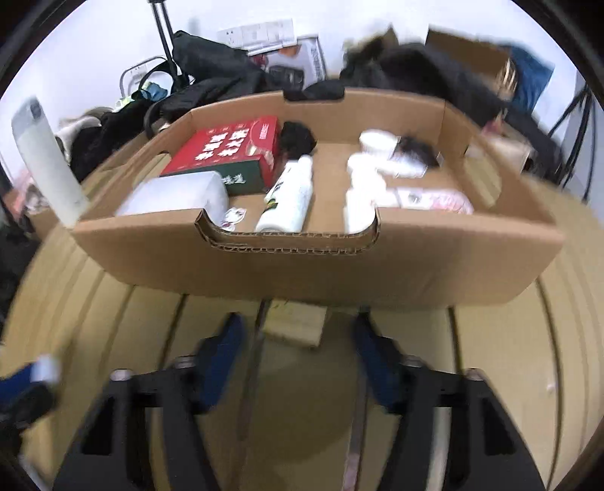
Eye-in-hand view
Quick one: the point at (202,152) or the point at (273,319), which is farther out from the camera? The point at (202,152) is the farther one.
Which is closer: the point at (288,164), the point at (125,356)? The point at (125,356), by the look of it.
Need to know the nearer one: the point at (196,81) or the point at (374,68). Looks like the point at (374,68).
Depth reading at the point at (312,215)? Somewhere near 0.174 m.
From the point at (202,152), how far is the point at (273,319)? I get 0.181 m.
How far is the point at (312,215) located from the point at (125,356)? I'd say 0.173 m.
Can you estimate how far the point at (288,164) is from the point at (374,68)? approx 0.217 m
